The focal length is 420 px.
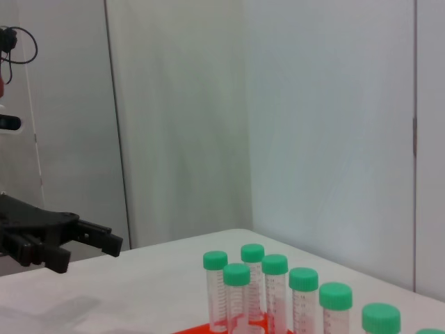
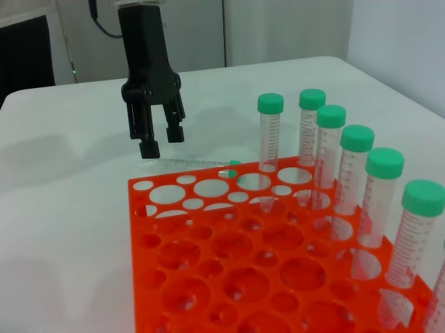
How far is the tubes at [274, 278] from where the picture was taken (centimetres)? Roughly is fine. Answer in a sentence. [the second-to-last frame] The tubes at [274, 278] sit about 33 centimeters away.
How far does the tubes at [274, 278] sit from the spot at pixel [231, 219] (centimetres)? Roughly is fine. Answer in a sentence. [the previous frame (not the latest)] My estimate is 78 centimeters.
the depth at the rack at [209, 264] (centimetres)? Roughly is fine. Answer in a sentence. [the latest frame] I'd say 28 centimeters.
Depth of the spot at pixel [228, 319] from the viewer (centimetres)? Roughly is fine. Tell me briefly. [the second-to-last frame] Roughly 34 centimeters from the viewpoint.
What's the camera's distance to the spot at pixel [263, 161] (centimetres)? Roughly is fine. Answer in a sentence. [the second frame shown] The depth is 36 centimeters.
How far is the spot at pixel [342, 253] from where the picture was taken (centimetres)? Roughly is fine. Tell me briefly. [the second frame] Around 29 centimeters.
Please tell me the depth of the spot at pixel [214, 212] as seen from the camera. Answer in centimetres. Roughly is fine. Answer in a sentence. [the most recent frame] It's roughly 33 centimeters from the lens.
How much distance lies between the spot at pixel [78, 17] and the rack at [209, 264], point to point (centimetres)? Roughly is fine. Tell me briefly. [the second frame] Straight line: 180 centimeters.
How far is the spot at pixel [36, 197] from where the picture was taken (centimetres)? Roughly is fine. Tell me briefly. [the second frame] Approximately 44 centimeters.
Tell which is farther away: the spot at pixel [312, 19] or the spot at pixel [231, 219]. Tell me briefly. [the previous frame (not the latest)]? The spot at pixel [231, 219], by depth.
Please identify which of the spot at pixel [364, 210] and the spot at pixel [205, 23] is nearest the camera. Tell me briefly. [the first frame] Should be the spot at pixel [364, 210].
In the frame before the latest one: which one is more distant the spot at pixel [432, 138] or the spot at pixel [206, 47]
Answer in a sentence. The spot at pixel [206, 47] is more distant.
